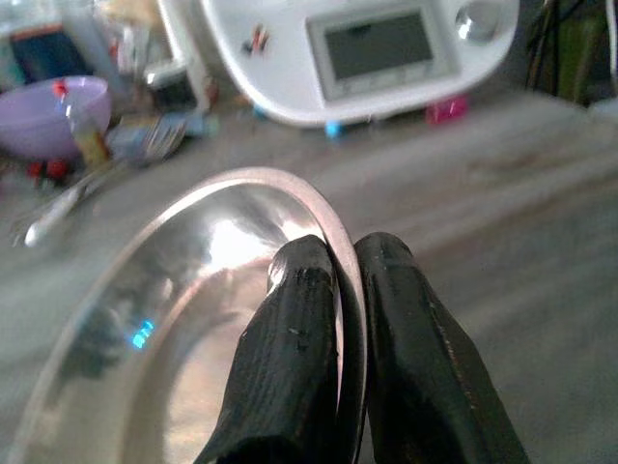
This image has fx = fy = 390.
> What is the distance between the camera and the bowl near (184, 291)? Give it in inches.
It's 6.9in away.
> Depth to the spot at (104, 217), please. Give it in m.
Somewhere near 0.320m.
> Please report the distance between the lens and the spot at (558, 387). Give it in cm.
13.5cm, roughly.
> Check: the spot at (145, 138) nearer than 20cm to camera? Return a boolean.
false
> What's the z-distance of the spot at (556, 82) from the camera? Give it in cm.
Roughly 57.8cm from the viewpoint.
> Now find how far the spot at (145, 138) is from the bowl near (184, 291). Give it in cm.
The distance is about 31.3cm.
